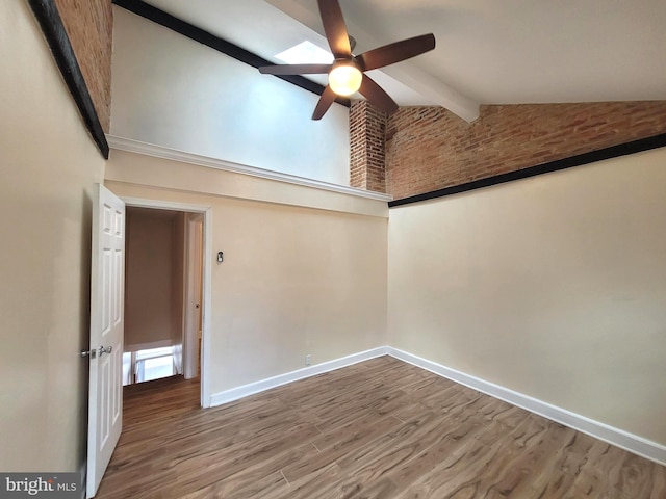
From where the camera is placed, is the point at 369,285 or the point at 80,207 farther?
the point at 369,285

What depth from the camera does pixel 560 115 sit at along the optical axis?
285cm

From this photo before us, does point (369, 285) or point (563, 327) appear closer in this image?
point (563, 327)

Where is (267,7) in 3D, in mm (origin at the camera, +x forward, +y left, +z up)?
(2963, 702, 2610)

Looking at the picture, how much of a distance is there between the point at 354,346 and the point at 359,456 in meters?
1.98

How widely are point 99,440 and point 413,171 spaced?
4654mm

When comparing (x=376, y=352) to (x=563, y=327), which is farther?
(x=376, y=352)

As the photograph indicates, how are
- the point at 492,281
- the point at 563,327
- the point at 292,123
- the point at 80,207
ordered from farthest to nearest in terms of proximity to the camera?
the point at 292,123
the point at 492,281
the point at 563,327
the point at 80,207

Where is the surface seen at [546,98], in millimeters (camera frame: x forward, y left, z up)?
(2824, -2199, 1557)

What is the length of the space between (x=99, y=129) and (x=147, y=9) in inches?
86.2

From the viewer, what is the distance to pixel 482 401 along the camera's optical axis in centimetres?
316

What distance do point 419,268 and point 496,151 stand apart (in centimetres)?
184

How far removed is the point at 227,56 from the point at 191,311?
11.6 ft

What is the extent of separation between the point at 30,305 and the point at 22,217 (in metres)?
0.39

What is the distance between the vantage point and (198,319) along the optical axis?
402cm

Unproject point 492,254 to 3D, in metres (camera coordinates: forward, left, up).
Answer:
(3.33, -1.94, -0.06)

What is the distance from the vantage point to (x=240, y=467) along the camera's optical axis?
217 cm

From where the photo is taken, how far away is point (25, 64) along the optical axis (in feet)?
3.55

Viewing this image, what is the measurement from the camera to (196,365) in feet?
12.7

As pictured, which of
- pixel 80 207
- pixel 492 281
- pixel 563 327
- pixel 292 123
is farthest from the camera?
pixel 292 123

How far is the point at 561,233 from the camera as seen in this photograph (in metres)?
2.79

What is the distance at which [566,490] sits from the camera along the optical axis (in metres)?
1.98

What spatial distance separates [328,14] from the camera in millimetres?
1675
